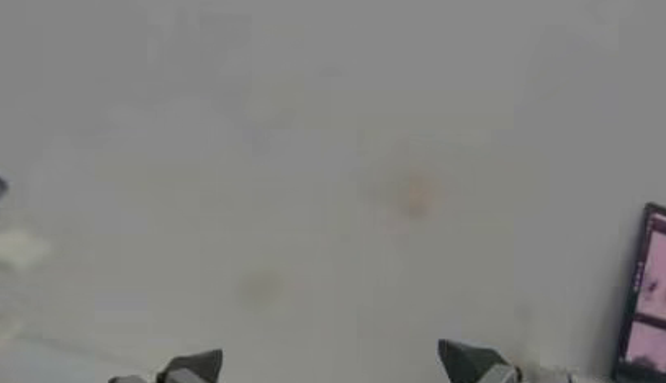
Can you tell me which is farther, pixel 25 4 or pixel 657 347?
pixel 657 347

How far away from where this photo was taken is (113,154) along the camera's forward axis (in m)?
0.671

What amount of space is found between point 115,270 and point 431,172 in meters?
0.429

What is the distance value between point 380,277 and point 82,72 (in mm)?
465

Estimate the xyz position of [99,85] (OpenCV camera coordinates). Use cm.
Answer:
(-29.6, -13.2, 67.5)

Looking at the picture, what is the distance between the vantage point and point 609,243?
0.777m

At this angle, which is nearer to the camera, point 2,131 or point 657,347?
point 2,131

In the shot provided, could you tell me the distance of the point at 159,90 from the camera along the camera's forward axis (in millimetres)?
680

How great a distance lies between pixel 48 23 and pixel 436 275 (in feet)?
1.957

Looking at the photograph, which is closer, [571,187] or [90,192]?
[90,192]

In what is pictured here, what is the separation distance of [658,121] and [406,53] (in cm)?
38.1

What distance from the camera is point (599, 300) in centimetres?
77.4

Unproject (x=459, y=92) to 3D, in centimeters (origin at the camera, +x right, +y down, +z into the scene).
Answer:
(16.6, -13.0, 73.7)

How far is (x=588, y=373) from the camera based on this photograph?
0.771 m

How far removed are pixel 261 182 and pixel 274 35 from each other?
18.8cm

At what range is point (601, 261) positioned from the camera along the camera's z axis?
77.5 centimetres

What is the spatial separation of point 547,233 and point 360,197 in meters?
0.270

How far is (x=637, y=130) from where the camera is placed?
2.575ft

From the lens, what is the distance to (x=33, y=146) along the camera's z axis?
0.666 metres

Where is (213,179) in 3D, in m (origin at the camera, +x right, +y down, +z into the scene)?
(-0.153, -0.015, 0.685)

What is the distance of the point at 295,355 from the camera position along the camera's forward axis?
70.0 centimetres
